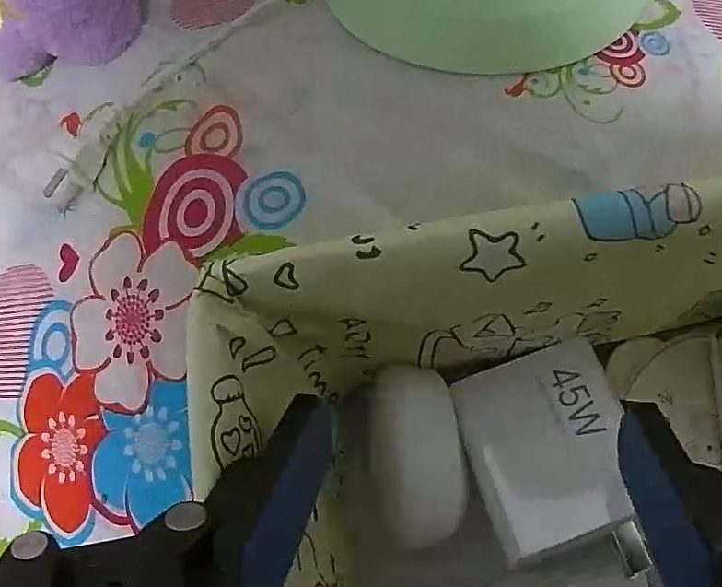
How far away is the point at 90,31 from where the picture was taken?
0.852 ft

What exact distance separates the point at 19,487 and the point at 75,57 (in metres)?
0.224

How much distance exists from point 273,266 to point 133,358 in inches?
5.34

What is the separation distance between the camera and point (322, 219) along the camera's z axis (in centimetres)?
22.4

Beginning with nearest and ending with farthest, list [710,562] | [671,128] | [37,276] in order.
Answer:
[710,562] → [671,128] → [37,276]

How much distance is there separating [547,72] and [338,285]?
17.3 centimetres

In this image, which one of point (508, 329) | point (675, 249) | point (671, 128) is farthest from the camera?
point (671, 128)

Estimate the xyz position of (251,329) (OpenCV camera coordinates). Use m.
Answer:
(-0.024, 0.008, 0.121)

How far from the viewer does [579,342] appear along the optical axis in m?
0.156

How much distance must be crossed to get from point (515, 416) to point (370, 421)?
0.041 meters

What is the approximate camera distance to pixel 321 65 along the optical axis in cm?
25.0

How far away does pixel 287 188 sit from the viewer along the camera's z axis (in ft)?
0.759

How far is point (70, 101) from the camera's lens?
0.905 ft

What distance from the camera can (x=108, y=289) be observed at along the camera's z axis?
0.231m

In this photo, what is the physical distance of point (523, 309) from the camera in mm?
127

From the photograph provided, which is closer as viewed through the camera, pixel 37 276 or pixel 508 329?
pixel 508 329

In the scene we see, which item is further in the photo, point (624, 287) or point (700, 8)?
point (700, 8)

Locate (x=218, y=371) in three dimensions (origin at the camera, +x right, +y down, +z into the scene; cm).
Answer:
(-2.9, 1.6, 11.2)

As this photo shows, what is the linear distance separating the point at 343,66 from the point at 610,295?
0.174m

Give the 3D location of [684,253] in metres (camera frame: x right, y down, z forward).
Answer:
(0.072, -0.008, 0.112)

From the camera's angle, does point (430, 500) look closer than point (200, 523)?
No

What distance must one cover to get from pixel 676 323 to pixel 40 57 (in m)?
0.348

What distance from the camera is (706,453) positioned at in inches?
6.06
